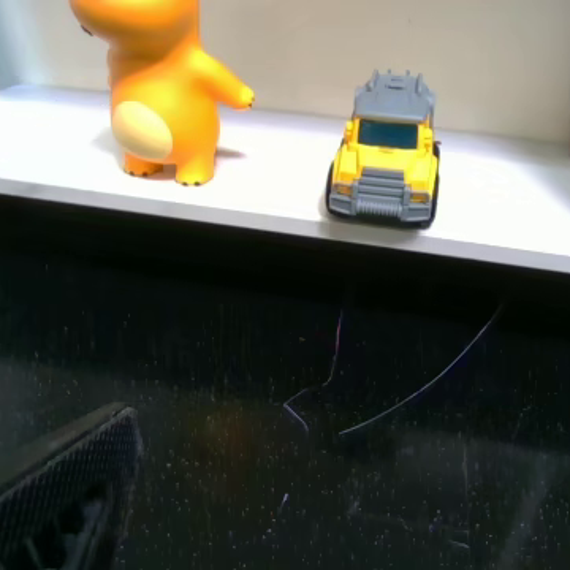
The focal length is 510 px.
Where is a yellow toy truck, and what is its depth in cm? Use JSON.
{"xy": [390, 146], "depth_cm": 27.8}
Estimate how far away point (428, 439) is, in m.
0.292
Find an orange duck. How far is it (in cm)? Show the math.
Pixel: (160, 79)
Endpoints: (109, 101), (222, 64)
Size in pixels = √((222 - 109)² + (101 - 64)²) = 119 px
Physical size ≈ 7.2 cm
Depth = focal length · physical size / size in pixels = 510 · 7.2 / 119 = 30.9 cm
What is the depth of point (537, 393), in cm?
32.7
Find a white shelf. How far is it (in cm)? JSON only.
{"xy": [526, 220], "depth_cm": 32.1}
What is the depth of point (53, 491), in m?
0.075
